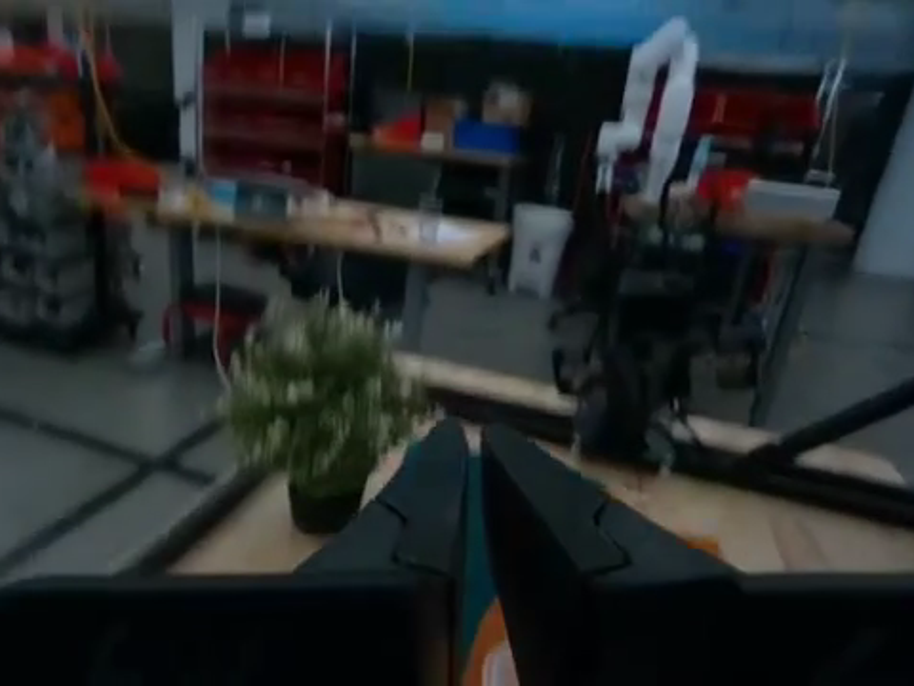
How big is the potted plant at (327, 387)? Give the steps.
Physical span: about 15.2 cm
Opposite edges: (271, 469), (375, 319)
Span in the image = sqrt((375 - 271)^2 + (469 - 319)^2) = 183 px
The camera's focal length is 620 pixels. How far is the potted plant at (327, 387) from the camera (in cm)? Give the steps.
Depth = focal length * physical span / span in the image = 620 * 15.2 / 183 = 51.5 cm
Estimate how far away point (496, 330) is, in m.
3.930
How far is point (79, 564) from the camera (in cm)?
177.5
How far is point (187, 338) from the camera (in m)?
3.476
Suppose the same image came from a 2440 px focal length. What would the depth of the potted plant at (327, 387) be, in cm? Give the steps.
Depth = focal length * physical span / span in the image = 2440 * 15.2 / 183 = 202.7 cm
